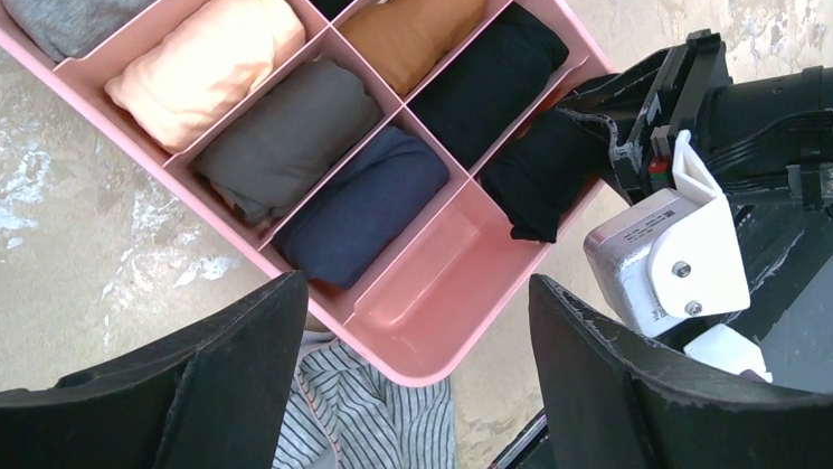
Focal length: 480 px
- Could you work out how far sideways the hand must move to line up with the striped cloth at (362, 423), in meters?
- left: 0.047 m
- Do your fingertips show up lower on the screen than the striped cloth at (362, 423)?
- no
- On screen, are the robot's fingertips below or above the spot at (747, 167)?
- below
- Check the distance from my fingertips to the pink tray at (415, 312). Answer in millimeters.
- 175 mm
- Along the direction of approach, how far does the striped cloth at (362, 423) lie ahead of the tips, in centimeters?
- 2.8 cm
